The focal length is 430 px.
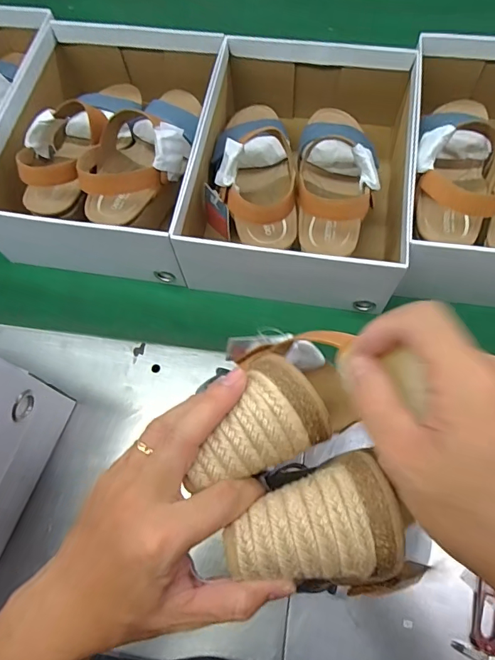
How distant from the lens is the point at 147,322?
20.86 inches

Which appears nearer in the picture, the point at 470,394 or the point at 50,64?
the point at 470,394

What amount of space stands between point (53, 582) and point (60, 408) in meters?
0.229

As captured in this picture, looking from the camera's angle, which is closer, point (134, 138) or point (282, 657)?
point (282, 657)

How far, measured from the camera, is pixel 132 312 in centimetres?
53.9

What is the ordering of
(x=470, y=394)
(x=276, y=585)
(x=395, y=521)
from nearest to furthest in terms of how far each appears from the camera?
(x=470, y=394) < (x=395, y=521) < (x=276, y=585)

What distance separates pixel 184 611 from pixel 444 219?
42.6cm

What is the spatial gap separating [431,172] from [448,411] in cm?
35.3

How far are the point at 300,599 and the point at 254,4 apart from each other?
1.056 m

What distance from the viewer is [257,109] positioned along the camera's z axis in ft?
1.884

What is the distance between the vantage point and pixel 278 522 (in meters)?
0.212

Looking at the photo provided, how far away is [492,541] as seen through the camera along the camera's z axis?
0.532 feet

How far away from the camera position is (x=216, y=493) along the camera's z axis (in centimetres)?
21.6

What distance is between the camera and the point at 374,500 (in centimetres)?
20.3

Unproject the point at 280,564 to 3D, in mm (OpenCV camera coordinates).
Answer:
(16, 113, 207)

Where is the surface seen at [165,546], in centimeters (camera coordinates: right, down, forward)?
(-3.8, 10.0, 19.8)

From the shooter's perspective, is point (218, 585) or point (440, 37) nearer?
point (218, 585)

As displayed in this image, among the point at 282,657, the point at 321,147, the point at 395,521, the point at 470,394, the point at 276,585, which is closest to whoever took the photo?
the point at 470,394

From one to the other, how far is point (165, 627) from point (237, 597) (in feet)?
0.126

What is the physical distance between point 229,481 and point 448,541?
10.3 cm

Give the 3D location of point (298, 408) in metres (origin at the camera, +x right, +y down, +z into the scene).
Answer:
(0.026, 0.041, 0.223)

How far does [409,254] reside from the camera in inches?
16.43

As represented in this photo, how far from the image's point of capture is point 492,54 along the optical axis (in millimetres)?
533
